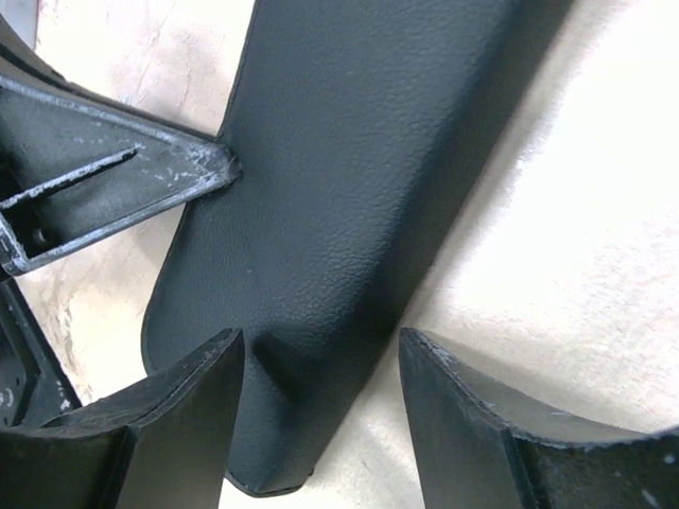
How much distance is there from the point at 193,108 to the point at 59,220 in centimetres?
8.6

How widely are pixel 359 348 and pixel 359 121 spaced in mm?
71

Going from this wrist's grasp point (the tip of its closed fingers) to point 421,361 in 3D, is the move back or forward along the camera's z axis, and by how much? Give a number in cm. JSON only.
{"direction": "back", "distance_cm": 3.1}

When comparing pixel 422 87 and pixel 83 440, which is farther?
pixel 422 87

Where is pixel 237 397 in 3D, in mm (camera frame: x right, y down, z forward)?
(-30, 42, 133)

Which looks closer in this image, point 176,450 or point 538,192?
point 176,450

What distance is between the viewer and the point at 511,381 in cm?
13.5

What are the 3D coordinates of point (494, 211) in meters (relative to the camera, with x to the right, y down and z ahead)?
(0.046, -0.013, 0.138)

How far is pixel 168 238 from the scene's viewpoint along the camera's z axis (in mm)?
233

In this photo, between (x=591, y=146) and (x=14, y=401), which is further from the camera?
(x=14, y=401)

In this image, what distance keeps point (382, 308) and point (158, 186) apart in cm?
9.2

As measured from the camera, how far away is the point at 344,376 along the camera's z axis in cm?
15.3

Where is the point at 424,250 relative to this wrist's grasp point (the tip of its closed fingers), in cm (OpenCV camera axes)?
(3.2, -2.9, -0.7)

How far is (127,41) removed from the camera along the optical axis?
0.838 feet

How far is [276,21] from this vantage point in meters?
0.154

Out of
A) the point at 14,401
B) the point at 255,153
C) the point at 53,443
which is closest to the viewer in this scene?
the point at 53,443

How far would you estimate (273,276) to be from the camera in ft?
0.512

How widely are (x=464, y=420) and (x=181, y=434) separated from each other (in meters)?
0.051

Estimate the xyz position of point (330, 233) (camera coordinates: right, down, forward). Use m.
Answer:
(-0.003, -0.006, 0.143)

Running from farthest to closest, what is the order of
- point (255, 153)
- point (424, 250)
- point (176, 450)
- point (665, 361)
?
point (255, 153)
point (424, 250)
point (665, 361)
point (176, 450)

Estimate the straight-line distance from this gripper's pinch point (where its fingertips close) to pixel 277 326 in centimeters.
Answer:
1.7

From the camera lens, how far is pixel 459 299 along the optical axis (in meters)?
0.144

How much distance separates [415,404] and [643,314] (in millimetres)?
61

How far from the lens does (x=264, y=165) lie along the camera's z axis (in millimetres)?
159

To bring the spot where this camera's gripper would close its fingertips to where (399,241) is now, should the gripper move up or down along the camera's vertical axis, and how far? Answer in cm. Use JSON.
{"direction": "up", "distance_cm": 3.2}

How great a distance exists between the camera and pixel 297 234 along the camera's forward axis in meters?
0.151

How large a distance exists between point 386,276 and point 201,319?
0.080 m
